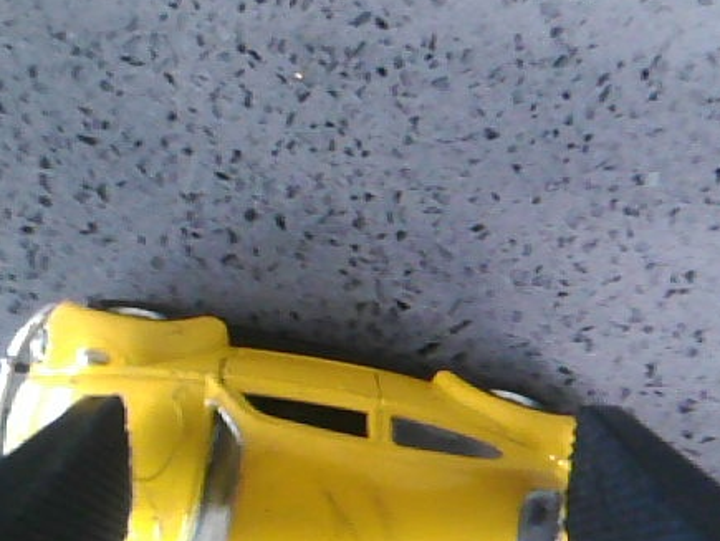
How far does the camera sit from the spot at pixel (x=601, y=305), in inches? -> roughly 6.3 in
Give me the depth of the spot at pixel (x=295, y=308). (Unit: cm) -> roughly 15.5 cm
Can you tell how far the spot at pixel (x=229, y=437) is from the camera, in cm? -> roughly 12.4 cm
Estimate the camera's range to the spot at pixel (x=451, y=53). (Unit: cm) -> roughly 15.1 cm
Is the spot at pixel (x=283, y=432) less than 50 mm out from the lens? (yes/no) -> no
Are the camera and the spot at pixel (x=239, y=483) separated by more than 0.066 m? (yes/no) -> yes
